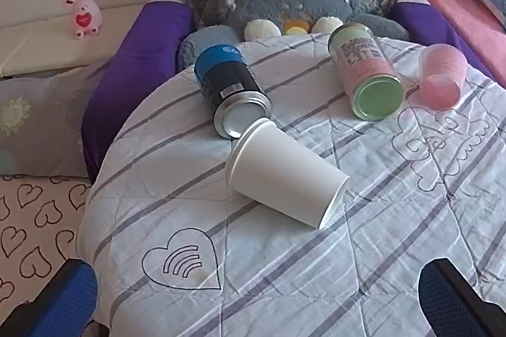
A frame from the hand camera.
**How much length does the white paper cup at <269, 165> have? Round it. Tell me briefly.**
10 cm end to end.

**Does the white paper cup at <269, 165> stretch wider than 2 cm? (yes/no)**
Yes

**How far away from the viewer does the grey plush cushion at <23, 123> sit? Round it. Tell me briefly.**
Maybe 96 cm.

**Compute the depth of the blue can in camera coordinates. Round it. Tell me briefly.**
Its depth is about 40 cm.

